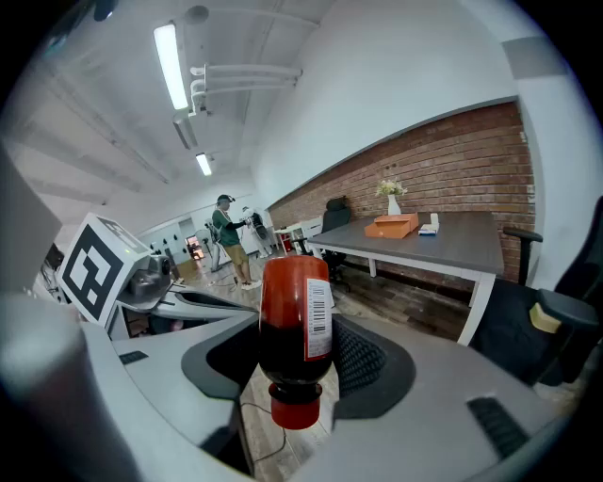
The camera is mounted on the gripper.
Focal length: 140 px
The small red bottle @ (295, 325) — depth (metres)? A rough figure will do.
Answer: approximately 0.09 metres
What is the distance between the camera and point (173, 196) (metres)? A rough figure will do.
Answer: approximately 3.34 metres
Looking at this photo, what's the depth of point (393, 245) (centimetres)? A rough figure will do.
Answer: approximately 57 centimetres
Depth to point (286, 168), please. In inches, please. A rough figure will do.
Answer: approximately 91 inches
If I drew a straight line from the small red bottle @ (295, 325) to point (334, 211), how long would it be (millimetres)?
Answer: approximately 1704 millimetres
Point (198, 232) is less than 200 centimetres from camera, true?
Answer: no
